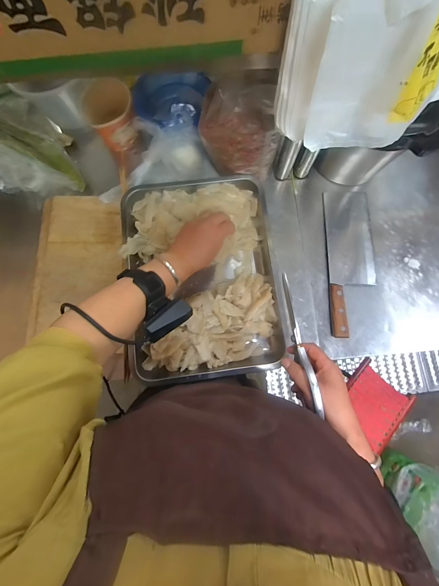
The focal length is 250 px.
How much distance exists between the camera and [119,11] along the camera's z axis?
0.24m

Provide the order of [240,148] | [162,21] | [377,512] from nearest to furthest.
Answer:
[377,512] < [162,21] < [240,148]

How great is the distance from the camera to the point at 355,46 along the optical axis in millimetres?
227

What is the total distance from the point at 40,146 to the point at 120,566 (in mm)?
715

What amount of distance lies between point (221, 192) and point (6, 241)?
26.52 inches

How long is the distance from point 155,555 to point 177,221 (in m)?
0.46

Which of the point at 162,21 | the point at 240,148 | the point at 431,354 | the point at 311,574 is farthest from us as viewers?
the point at 431,354

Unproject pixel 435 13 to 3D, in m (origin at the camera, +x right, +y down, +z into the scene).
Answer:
(0.190, -0.245, 0.203)

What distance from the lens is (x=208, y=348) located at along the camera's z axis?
47.0 cm

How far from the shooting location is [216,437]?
0.731 feet

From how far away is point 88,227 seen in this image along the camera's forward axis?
0.55 m

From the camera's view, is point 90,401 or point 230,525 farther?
point 90,401

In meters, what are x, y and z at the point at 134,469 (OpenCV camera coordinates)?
(-0.060, 0.125, 0.186)

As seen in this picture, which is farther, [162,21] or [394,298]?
[394,298]

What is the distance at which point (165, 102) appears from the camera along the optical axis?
1.997 ft

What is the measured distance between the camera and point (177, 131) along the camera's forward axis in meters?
0.51

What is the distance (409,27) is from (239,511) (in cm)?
42.4

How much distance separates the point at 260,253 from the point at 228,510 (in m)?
0.42

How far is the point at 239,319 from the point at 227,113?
0.35m

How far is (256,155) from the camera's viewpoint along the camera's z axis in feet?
1.52

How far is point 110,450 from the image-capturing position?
19.7cm

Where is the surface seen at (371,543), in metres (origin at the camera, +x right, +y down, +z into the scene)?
(0.111, 0.182, 0.185)
